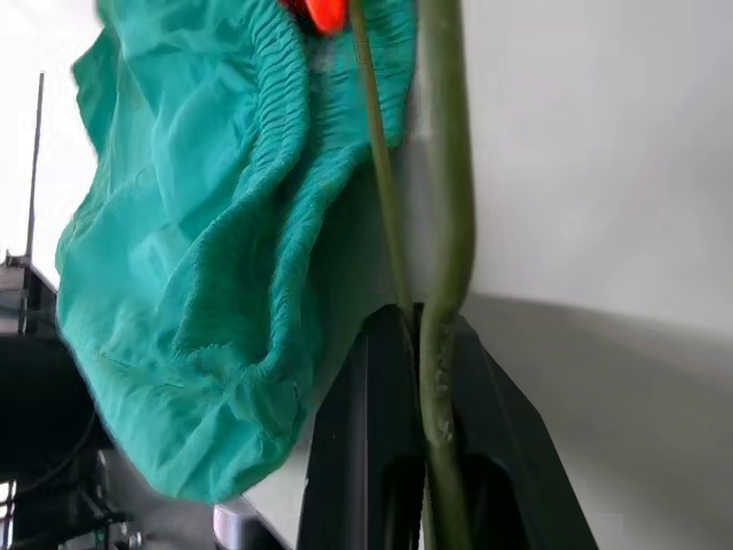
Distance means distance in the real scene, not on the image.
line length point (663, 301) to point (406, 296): 5 centimeters.
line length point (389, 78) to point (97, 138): 23 centimeters.
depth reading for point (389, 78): 10 centimeters.
